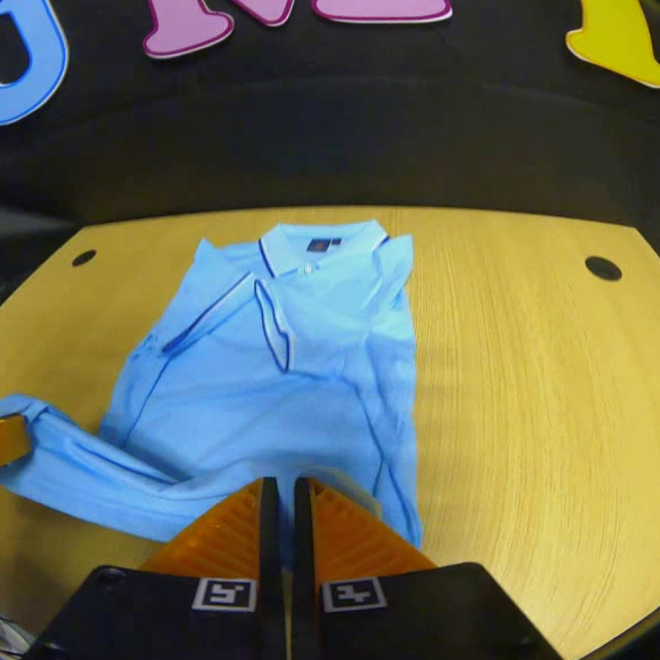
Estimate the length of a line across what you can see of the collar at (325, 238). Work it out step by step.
Actual span ≈ 15.6 cm
Edge pixels: (262, 254), (380, 226)
Span in pixels = √((380 − 262)² + (254 − 226)²) = 121 px
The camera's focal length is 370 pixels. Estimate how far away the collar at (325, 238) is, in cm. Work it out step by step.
Depth = focal length × actual span ÷ span in pixels = 370 × 15.6 ÷ 121 = 47.7 cm
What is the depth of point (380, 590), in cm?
5.9
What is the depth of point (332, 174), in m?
0.49
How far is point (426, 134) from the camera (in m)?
0.39
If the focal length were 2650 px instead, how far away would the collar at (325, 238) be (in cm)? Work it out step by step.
Depth = focal length × actual span ÷ span in pixels = 2650 × 15.6 ÷ 121 = 341.7 cm
